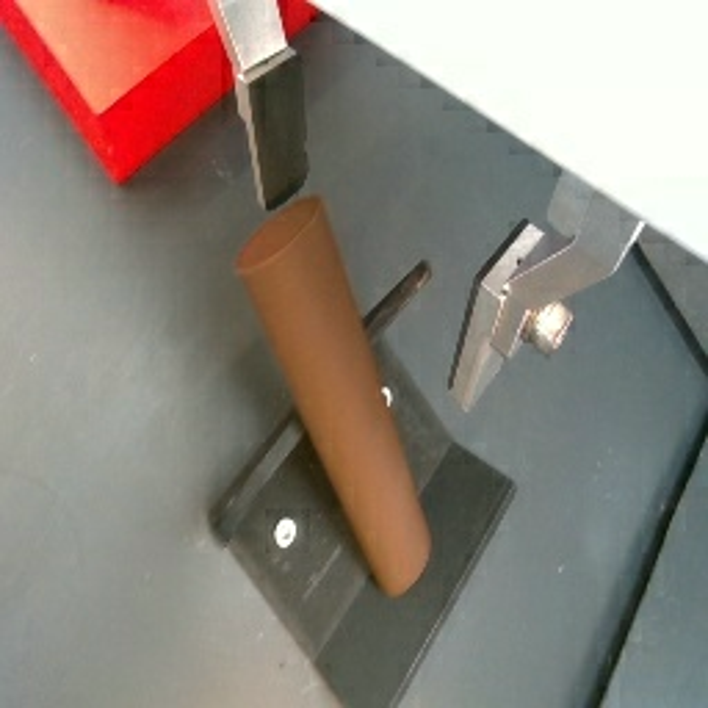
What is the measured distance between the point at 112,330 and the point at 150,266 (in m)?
0.031

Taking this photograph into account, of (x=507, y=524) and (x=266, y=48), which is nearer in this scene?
(x=266, y=48)

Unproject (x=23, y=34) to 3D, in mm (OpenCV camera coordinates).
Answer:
(-148, -110, 197)

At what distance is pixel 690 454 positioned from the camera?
0.328 metres

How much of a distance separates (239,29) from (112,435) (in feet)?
0.505

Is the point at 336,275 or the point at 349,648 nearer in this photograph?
the point at 336,275

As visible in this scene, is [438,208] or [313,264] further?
[438,208]

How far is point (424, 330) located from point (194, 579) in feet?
0.543

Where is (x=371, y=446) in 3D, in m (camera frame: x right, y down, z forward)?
(0.010, 0.028, 0.172)

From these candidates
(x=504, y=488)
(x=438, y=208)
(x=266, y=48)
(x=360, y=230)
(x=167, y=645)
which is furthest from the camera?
(x=438, y=208)

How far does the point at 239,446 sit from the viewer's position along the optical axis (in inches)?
8.82

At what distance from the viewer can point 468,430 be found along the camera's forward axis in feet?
0.883

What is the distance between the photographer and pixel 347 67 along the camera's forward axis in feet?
0.924

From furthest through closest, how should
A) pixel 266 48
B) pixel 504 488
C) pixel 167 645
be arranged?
pixel 504 488 > pixel 167 645 > pixel 266 48

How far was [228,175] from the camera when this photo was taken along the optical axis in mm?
245

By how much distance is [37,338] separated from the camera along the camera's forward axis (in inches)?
7.97

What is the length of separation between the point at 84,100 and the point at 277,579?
0.185 m

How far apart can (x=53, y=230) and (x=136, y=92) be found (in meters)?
0.070

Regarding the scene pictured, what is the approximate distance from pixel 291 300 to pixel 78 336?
0.440 ft

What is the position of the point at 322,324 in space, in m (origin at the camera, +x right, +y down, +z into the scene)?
(-0.008, -0.007, 0.143)

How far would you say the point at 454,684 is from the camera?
0.791 feet

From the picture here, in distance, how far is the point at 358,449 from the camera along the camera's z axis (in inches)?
6.64

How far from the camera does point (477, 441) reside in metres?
0.270
